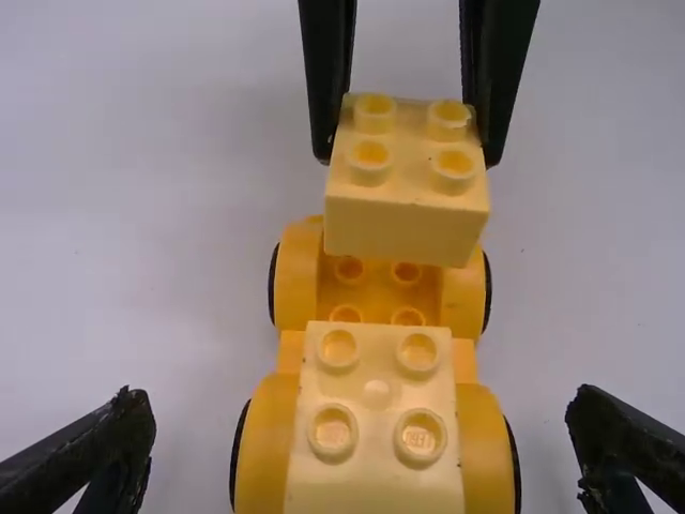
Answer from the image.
Q: For alignment with the paler yellow studded block at (408, 198), is a left correction of the hand required?
A. No
B. Yes
A: A
Q: Report the paler yellow studded block at (408, 198)'s offset above or below the gripper's aim line in the gripper's own frame.
A. up by 4.8 centimetres
B. down by 4.8 centimetres
A: A
Q: fingers to the pale yellow block at (375, 450) how far
A: 1.8 centimetres
